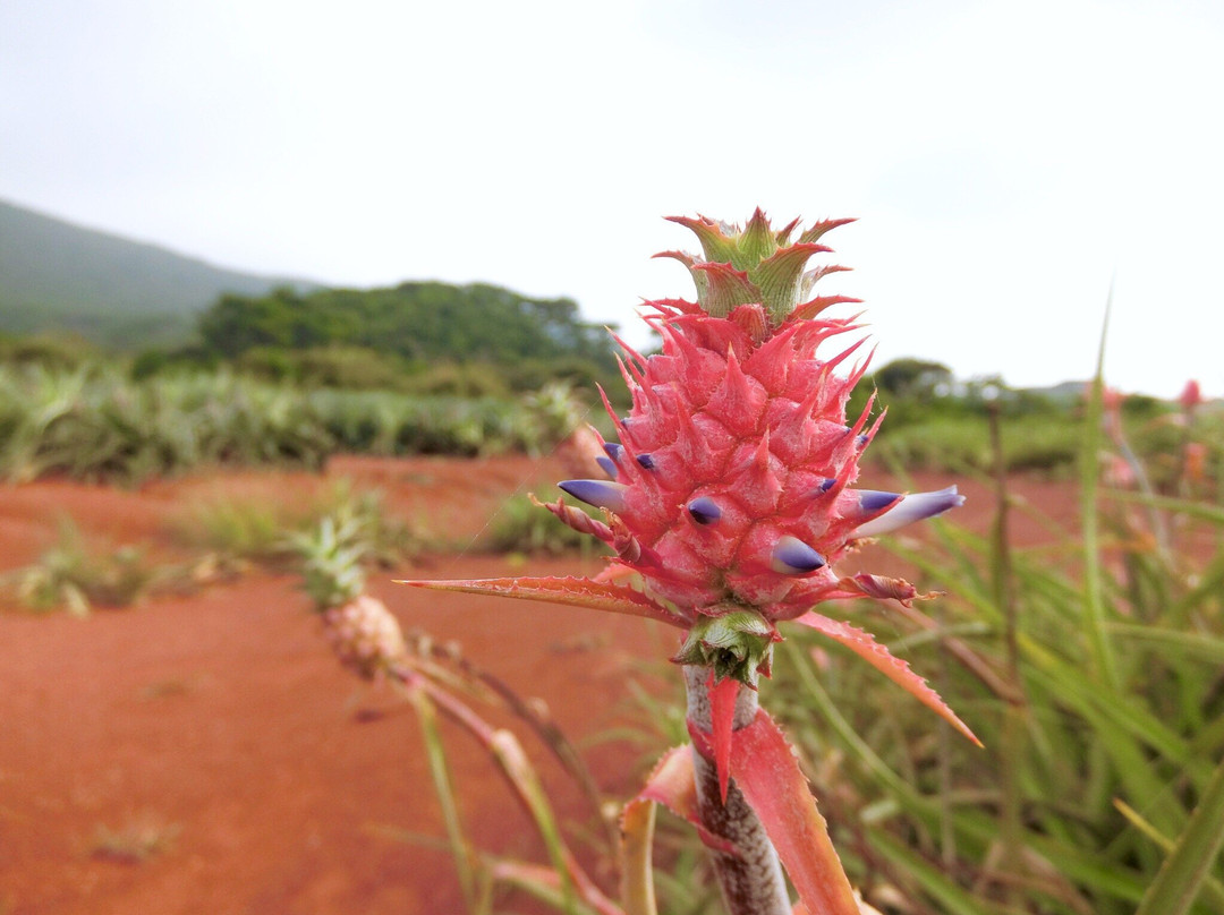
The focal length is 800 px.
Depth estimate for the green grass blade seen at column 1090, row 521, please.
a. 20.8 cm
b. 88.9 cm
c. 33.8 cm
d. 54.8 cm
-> d. 54.8 cm
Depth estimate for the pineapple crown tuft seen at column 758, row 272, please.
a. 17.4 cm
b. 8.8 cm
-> a. 17.4 cm
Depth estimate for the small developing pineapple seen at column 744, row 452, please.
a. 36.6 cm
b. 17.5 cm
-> b. 17.5 cm
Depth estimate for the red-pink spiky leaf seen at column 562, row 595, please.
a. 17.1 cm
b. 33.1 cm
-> a. 17.1 cm
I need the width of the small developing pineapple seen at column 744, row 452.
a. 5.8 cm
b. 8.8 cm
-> b. 8.8 cm
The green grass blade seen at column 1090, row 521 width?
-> 1.2 cm
